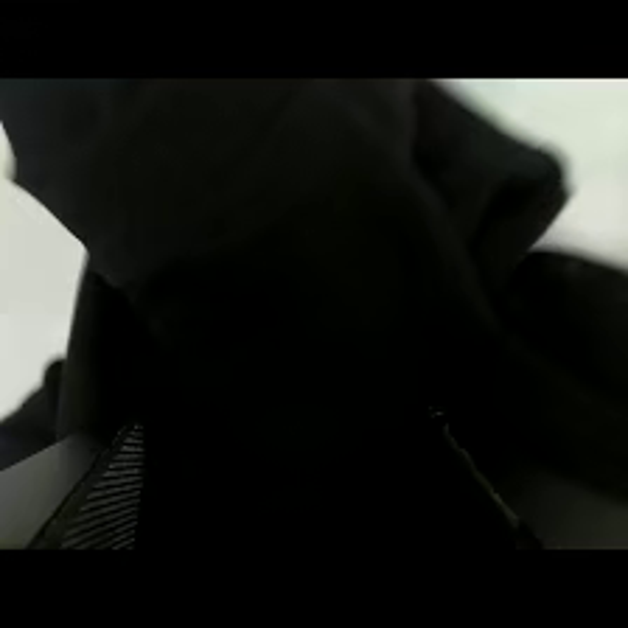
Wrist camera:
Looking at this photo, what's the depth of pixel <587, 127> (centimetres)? The estimated depth of pixel <587, 127> from the camera is 21.0 cm.
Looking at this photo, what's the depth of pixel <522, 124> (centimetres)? The estimated depth of pixel <522, 124> from the camera is 21.1 cm.
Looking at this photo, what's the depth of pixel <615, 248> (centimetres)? The estimated depth of pixel <615, 248> from the camera is 21.5 cm.
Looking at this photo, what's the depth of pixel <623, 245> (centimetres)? The estimated depth of pixel <623, 245> from the camera is 21.5 cm.
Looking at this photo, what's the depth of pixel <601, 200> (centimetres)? The estimated depth of pixel <601, 200> from the camera is 21.3 cm.
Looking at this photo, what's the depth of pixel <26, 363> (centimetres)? The estimated depth of pixel <26, 363> from the camera is 23.0 cm.
